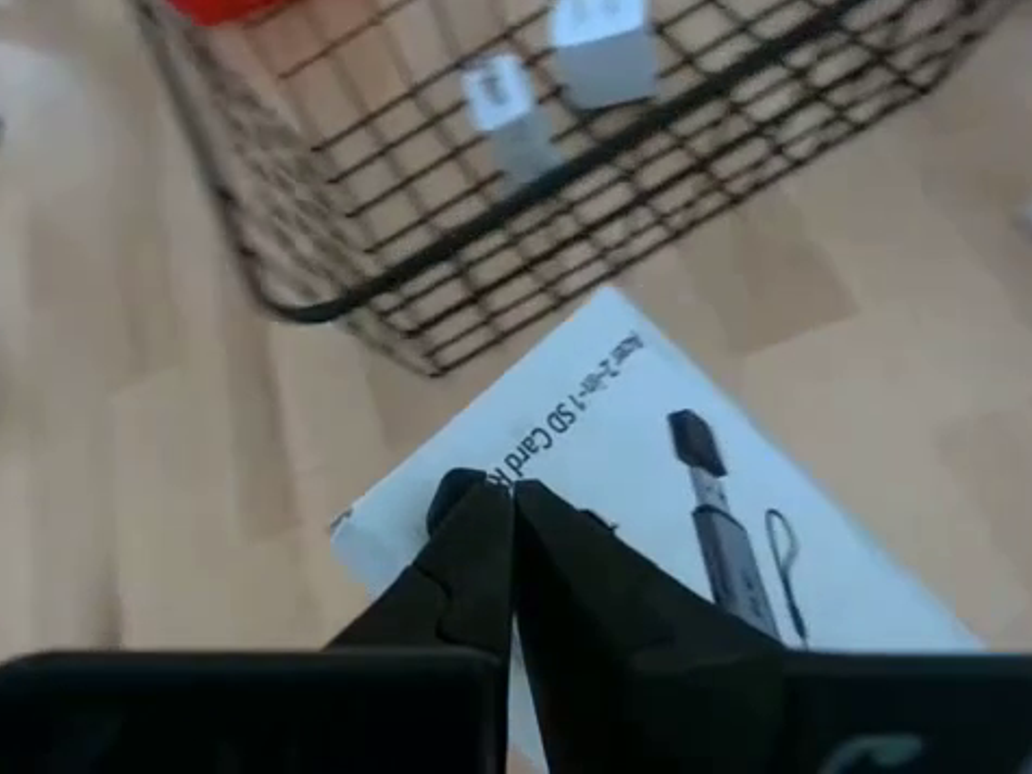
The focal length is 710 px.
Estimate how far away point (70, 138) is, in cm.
43.5
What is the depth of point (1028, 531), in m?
0.222
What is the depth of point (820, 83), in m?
0.298
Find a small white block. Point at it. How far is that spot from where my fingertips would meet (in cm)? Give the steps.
Where the fingertips would meet: pixel (506, 505), depth ≈ 10.9 cm
Small white block: pixel (505, 111), depth ≈ 28.5 cm
Ahead = object depth - fingertip depth = 28.5 - 10.9 = 17.6 cm
Right of the fingertips ≈ 1.7 cm
Down from the fingertips ≈ -12.9 cm
Total distance = √(ahead² + right² + down²) = √(17.6² + 1.7² + (-12.9)²) = 21.9 cm
